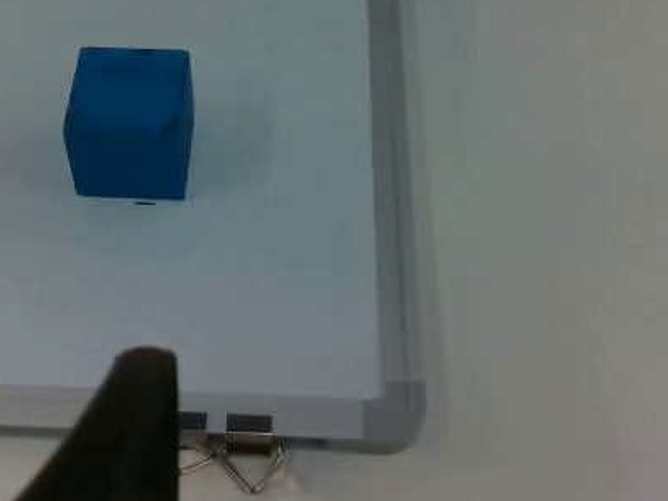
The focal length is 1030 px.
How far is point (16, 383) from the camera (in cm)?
42.2
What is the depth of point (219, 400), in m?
0.41
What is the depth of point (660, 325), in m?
0.43
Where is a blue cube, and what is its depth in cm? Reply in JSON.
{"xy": [127, 131], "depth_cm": 43.8}
